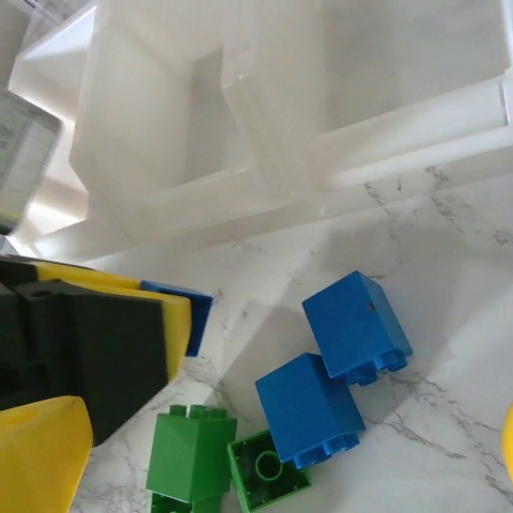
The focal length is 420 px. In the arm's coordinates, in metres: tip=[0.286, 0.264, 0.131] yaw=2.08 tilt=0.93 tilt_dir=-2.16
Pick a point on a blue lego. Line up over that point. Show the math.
Blue lego: pixel (313, 417)
Spot straight below the gripper: (433, 421)
Offset right in the picture ≈ -0.043 m
Offset up in the picture ≈ 0.001 m
Picture right, in the arm's axes = (cos(yaw), sin(yaw)) = (cos(2.08), sin(2.08)) = (-0.487, 0.873)
Picture up, in the arm's axes = (-sin(yaw), cos(yaw)) = (-0.873, -0.487)
Move = offset right × picture right + offset up × picture up = -0.043 × (-0.487, 0.873) + 0.001 × (-0.873, -0.487) = (0.020, -0.038) m
Target = tip + move = (0.286, 0.264) + (0.020, -0.038) = (0.306, 0.226) m
Distance to move = √(0.020² + (-0.038)²) = 0.043 m
Already lined up (within 0.02 m)? 0.043 ≥ 0.02, so no
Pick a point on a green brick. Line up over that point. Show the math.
Green brick: pixel (264, 481)
Spot straight below the gripper: (433, 421)
Offset right in the picture ≈ -0.075 m
Offset up in the picture ≈ -0.028 m
Picture right, in the arm's axes = (cos(yaw), sin(yaw)) = (cos(2.08), sin(2.08)) = (-0.487, 0.873)
Picture up, in the arm's axes = (-sin(yaw), cos(yaw)) = (-0.873, -0.487)
Move = offset right × picture right + offset up × picture up = -0.075 × (-0.487, 0.873) + (-0.028) × (-0.873, -0.487) = (0.061, -0.052) m
Target = tip + move = (0.286, 0.264) + (0.061, -0.052) = (0.347, 0.212) m
Distance to move = √(0.061² + (-0.052)²) = 0.080 m
Already lined up (within 0.02 m)? 0.080 ≥ 0.02, so no
